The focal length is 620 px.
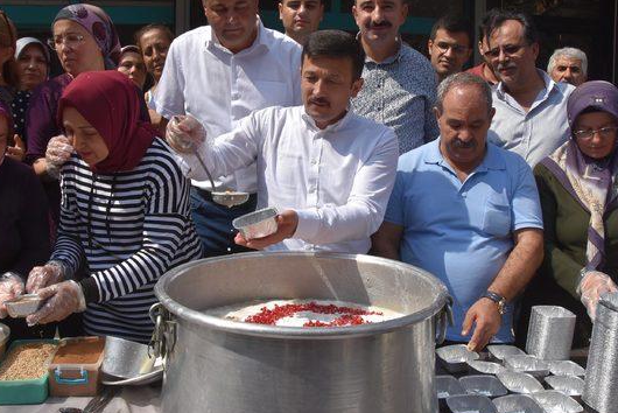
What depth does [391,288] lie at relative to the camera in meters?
1.44

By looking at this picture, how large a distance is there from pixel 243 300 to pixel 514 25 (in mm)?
1804

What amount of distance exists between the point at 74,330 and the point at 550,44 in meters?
5.75

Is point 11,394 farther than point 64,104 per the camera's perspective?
No

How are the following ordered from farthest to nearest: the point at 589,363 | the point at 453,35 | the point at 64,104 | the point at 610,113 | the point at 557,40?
the point at 557,40, the point at 453,35, the point at 610,113, the point at 64,104, the point at 589,363

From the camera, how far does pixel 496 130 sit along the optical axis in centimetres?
257

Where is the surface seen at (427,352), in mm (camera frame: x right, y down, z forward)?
(202, 250, 1064)

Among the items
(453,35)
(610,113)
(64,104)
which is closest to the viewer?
(64,104)

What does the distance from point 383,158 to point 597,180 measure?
0.81 meters

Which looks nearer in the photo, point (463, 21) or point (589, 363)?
point (589, 363)

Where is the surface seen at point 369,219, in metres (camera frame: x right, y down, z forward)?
(0.17, 0.04, 1.75)

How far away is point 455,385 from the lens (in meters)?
1.40

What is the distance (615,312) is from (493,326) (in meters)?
0.43

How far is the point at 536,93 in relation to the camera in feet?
8.50

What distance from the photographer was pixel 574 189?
2142 millimetres

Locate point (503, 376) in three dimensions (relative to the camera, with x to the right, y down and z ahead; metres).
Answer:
(0.46, 0.40, 1.46)

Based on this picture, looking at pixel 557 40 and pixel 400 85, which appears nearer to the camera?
pixel 400 85

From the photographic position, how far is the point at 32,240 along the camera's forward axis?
76.6 inches

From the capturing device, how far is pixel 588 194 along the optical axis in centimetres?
212

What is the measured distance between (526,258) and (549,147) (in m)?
0.70

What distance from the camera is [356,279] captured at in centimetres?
150

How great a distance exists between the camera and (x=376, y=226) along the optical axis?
5.91 ft

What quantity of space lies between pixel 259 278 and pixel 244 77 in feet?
3.24
